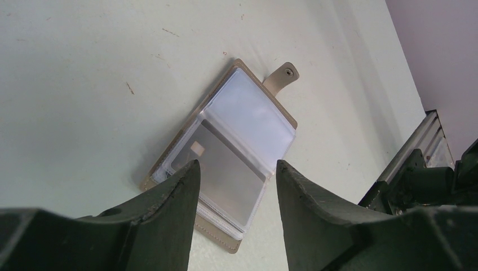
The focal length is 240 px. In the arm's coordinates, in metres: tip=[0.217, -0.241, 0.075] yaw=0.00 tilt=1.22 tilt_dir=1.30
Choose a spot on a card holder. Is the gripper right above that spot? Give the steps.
Card holder: pixel (236, 135)
Where the gripper would land: (189, 174)
Offset right in the picture ~ 0.040 m
Offset up in the picture ~ 0.038 m
Picture right, in the arm's axes = (cos(yaw), sin(yaw)) = (cos(0.00), sin(0.00)) = (1.000, 0.000)
Picture up, in the arm's axes = (-sin(yaw), cos(yaw)) = (0.000, 1.000)
Move = offset right * picture right + offset up * picture up = 0.040 * (1.000, 0.000) + 0.038 * (0.000, 1.000) = (0.040, 0.038) m
Goal = tip + move = (0.217, -0.241) + (0.040, 0.038) = (0.257, -0.203) m
Distance to move = sqrt(0.040**2 + 0.038**2) = 0.055 m
Lined up (within 0.02 m)? 0.055 >= 0.02, so no
